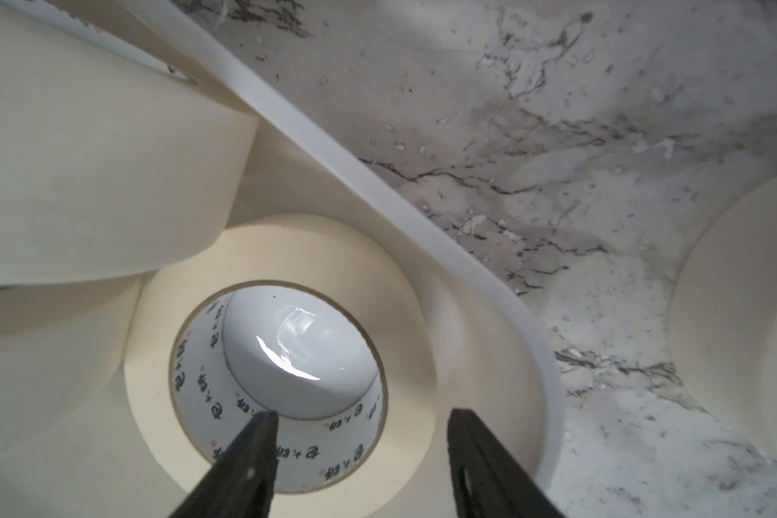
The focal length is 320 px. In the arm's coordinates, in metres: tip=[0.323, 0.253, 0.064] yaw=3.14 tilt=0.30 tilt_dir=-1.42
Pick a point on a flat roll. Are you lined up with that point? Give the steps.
Flat roll: pixel (281, 250)
Going straight down, the gripper lands at: (361, 349)
Gap right in the picture ≈ -0.027 m
Gap up in the picture ≈ 0.049 m
Picture right, in the arm's axes = (cos(yaw), sin(yaw)) = (cos(3.14), sin(3.14)) = (-1.000, 0.002)
Picture up, in the arm's axes = (-sin(yaw), cos(yaw)) = (-0.002, -1.000)
Move = gap right * picture right + gap up * picture up = -0.027 * (-1.000, 0.002) + 0.049 * (-0.002, -1.000) = (0.027, -0.049) m
Target = tip + move = (0.323, 0.253) + (0.027, -0.049) = (0.350, 0.204) m
Distance to move = sqrt(0.027^2 + (-0.049)^2) = 0.056 m
Lined up (within 0.02 m)? 0.056 >= 0.02, so no
